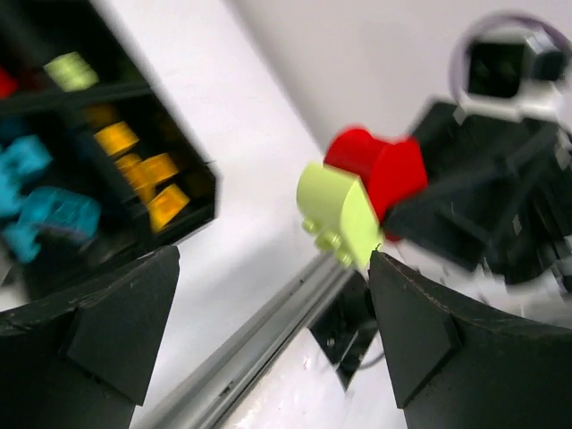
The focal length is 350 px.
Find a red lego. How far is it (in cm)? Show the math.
Position in the image: (390, 167)
Edges: (348, 129), (410, 195)
Size in pixels = sqrt((410 - 348)^2 + (195 - 129)^2) = 91 px
Physical size: about 4.6 cm
Distance from the camera = focal length * physical size / size in pixels = 350 * 4.6 / 91 = 17.7 cm
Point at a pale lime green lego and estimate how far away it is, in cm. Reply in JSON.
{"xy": [332, 200], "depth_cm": 15.9}
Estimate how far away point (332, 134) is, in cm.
83.5
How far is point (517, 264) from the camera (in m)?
0.31
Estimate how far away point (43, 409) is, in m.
0.07
